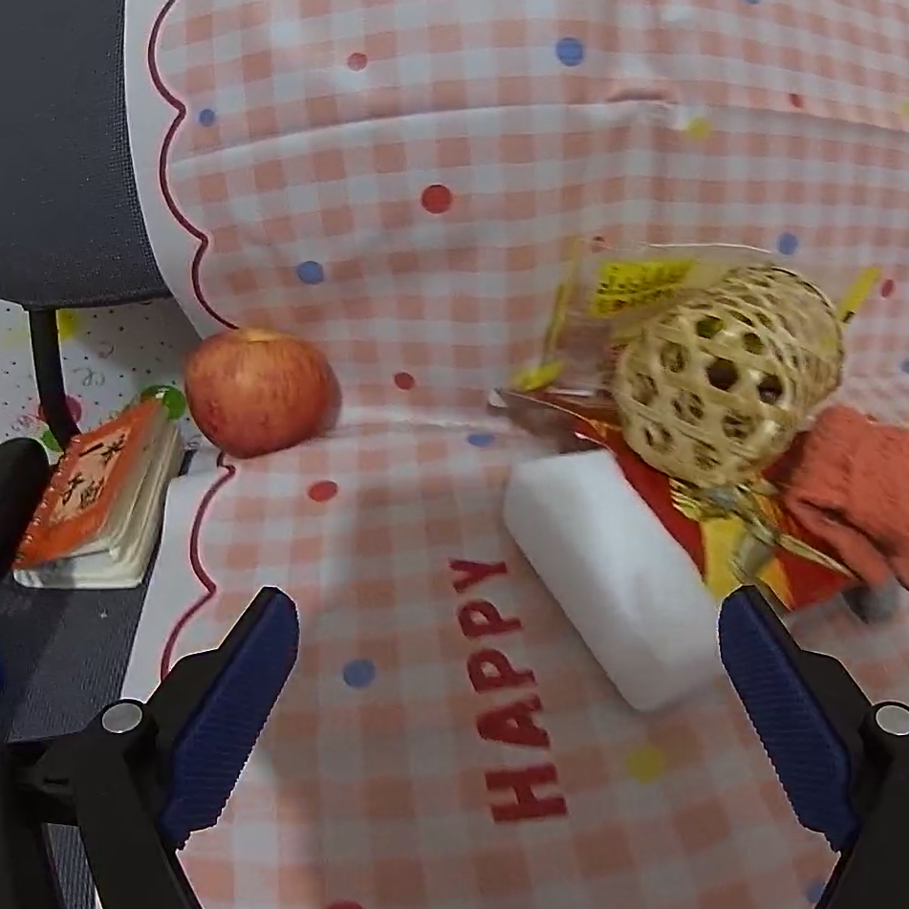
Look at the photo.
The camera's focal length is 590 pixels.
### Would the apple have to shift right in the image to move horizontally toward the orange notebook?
no

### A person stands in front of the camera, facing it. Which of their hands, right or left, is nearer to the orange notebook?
right

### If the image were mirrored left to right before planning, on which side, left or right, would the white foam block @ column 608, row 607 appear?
left

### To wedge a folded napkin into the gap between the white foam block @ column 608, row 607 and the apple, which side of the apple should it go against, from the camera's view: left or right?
right

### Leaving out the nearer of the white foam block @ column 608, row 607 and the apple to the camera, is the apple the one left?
yes

